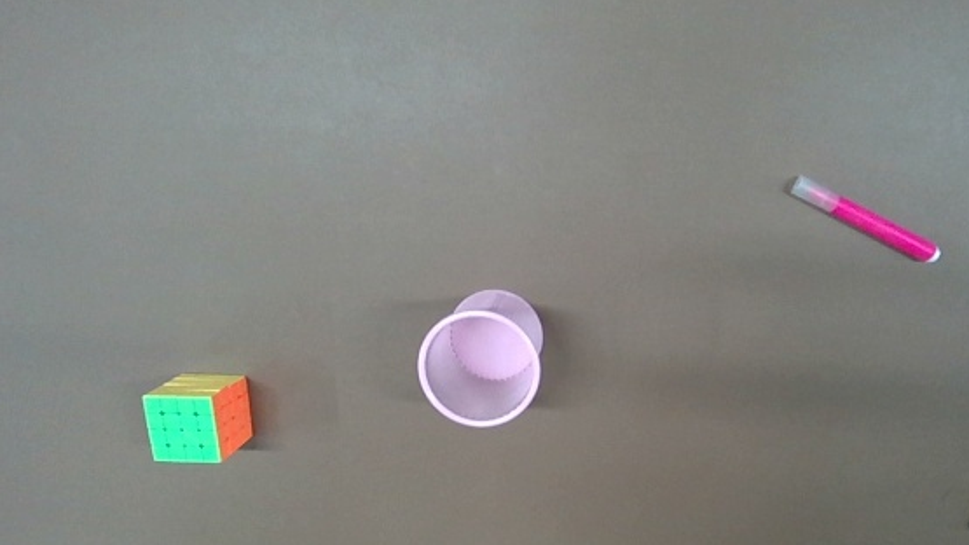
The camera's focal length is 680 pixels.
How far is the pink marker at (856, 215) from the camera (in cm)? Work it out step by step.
Real size ≈ 13.4 cm
Endpoints: (792, 183), (937, 257)
Size in pixels = √((937 - 792)² + (257 - 183)²) = 163 px
Distance from the camera = focal length × real size / size in pixels = 680 × 13.4 / 163 = 55.9 cm
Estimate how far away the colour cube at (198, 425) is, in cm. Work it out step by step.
Real size ≈ 7.9 cm
Endpoints: (198, 374), (198, 462)
Size in pixels = 462 - 374 = 88 px
Distance from the camera = focal length × real size / size in pixels = 680 × 7.9 / 88 = 61.0 cm
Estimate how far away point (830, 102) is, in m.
0.53
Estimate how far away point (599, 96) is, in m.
0.53
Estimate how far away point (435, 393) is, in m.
0.52
